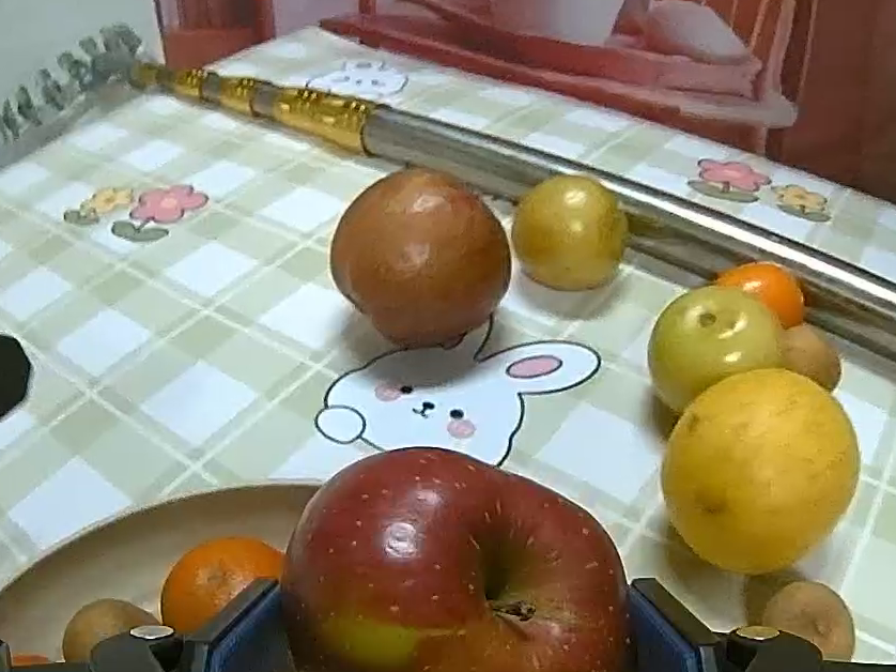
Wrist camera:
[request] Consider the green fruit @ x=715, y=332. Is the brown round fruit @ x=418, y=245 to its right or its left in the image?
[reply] left
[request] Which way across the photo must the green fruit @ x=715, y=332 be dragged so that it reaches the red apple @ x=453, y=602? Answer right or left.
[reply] left
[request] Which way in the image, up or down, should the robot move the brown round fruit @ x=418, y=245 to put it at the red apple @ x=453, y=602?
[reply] down
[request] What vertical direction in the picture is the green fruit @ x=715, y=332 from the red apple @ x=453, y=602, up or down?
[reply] up
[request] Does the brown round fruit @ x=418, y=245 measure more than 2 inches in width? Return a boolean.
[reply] true
